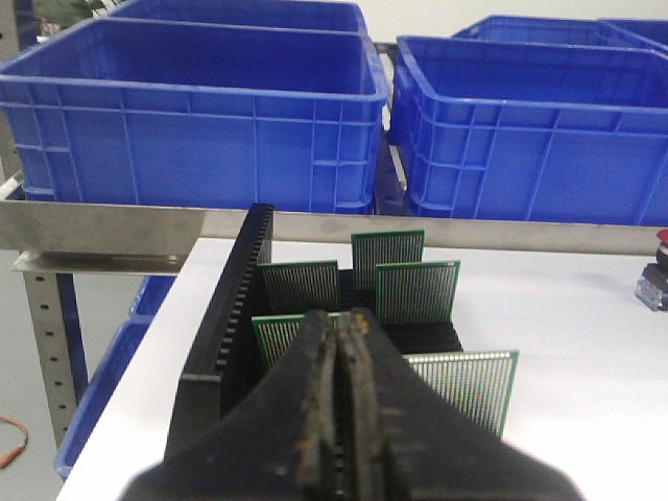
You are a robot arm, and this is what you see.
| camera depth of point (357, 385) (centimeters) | 9 |
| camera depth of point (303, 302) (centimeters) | 40 |
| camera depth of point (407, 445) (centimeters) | 7 |
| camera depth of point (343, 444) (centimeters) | 10 |
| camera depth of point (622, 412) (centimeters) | 38 |
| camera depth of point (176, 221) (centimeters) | 61 |
